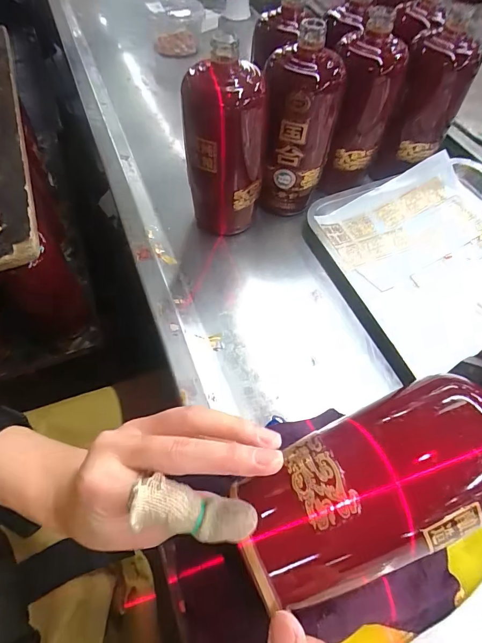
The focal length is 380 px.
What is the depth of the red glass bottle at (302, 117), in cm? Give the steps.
Edge pixels: (306, 18), (301, 212)
Real size ≈ 21.4 cm
Size in pixels = √((306 − 301)² + (212 − 18)²) = 194 px
Distance from the camera = focal length × real size ÷ size in pixels = 380 × 21.4 ÷ 194 = 41.9 cm
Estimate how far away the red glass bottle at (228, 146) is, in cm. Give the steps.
Edge pixels: (222, 33), (222, 236)
Real size ≈ 21.5 cm
Size in pixels = 236 − 33 = 203 px
Distance from the camera = focal length × real size ÷ size in pixels = 380 × 21.5 ÷ 203 = 40.2 cm
